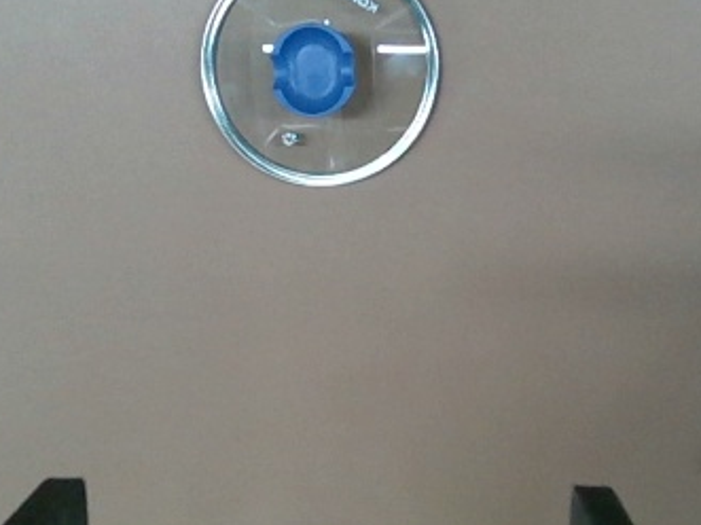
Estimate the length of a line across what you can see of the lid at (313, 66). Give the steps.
Real size ≈ 17.2 cm
Opposite edges: (202, 66), (437, 66)
Size in the image = 437 - 202 = 235 px
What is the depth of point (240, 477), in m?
0.67
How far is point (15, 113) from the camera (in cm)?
61.6
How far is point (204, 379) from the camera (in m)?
0.66
